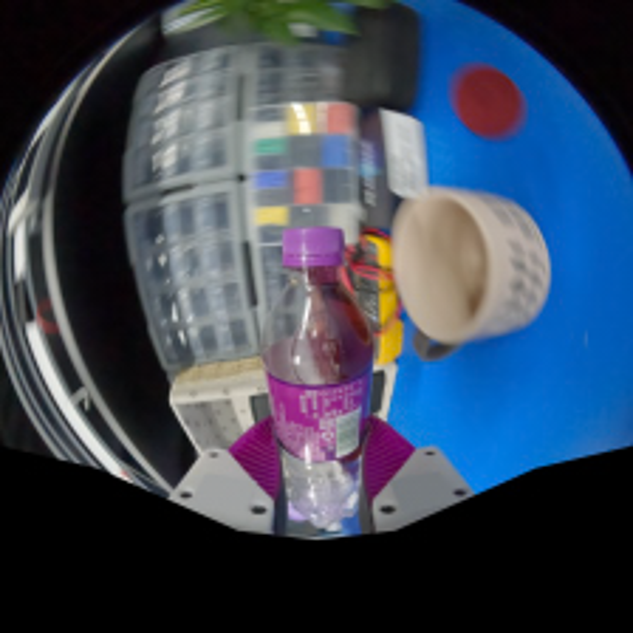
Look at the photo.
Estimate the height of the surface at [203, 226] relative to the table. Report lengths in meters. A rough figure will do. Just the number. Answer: 0.25
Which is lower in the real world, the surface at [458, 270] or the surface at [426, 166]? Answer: surface at [426, 166]
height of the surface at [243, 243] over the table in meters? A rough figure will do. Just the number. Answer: 0.20
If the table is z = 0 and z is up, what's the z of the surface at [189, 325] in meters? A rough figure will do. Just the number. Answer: 0.31
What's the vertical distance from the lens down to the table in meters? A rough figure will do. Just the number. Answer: 0.19
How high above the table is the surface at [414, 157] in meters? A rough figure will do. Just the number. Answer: 0.02
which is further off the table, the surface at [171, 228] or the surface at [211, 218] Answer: surface at [171, 228]
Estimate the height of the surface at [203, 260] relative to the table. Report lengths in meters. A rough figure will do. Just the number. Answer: 0.26
